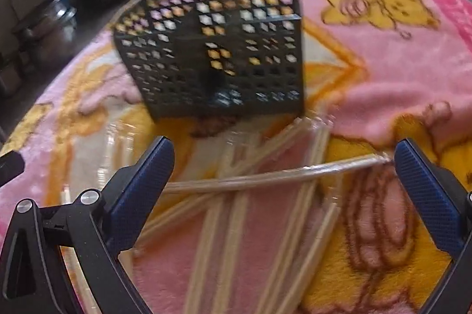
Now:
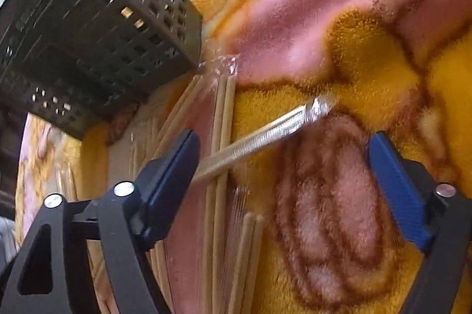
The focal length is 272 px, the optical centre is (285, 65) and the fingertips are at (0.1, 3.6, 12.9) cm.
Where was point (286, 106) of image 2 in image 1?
[363, 152]
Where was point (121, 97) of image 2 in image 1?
[231, 107]
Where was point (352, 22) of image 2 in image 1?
[408, 120]
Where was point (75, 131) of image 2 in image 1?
[153, 112]
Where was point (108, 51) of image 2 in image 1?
[253, 73]
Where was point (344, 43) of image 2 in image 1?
[402, 129]
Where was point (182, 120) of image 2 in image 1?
[287, 142]
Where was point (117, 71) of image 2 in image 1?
[246, 88]
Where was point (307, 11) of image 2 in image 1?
[382, 106]
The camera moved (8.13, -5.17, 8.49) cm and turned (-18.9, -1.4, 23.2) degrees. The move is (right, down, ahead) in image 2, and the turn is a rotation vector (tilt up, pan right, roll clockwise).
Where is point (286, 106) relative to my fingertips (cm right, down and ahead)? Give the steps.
Match in image 1: (363, 152)
Lens distortion: too large to triangulate
Estimated depth ≈ 14.0 cm
Right of the camera = (x − centre x) × depth / focal length = (286 − 285) × 14.0 / 272 = 0.1 cm
Down from the camera = (y − centre y) × depth / focal length = (106 − 65) × 14.0 / 272 = 2.1 cm
Offset = (right, down, depth) − fingertips = (0.1, 2.1, 14.0) − (0.1, 3.6, 12.9) = (0.0, -1.5, 1.1) cm
Would closing now pinch that exact spot? maybe
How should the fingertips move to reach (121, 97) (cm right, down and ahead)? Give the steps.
Match in image 1: (231, 107)
Lens distortion: too large to triangulate
Estimated depth ≈ 18.4 cm
Right of the camera ≈ -12.8 cm
Down from the camera ≈ 2.5 cm
Offset = (right, down, depth) − fingertips = (-12.8, 2.5, 18.4) − (0.1, 3.6, 12.9) = (-12.9, -1.1, 5.5) cm
Would closing now pinch that exact spot? no
